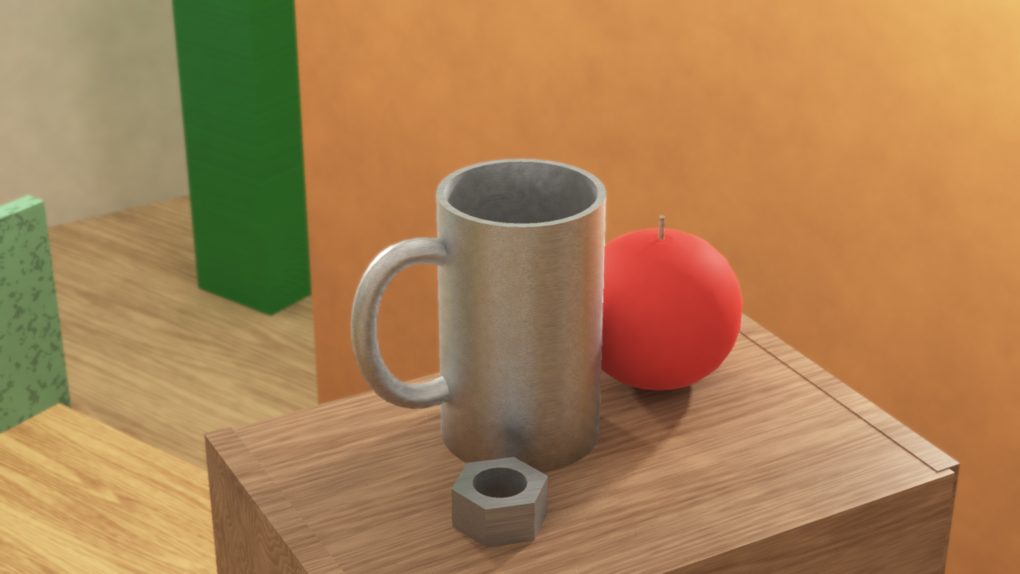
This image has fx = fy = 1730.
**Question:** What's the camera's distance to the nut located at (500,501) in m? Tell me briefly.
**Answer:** 0.633 m from the camera.

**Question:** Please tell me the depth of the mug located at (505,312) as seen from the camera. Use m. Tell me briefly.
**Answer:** That's 0.648 m.

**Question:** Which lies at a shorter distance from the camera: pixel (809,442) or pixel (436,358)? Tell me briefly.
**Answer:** Looks like pixel (809,442).

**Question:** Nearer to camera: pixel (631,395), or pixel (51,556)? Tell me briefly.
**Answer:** Pixel (631,395) is the nearer one.

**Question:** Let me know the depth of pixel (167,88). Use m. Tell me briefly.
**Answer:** 3.516 m from the camera.

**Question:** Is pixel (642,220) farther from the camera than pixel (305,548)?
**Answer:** Yes

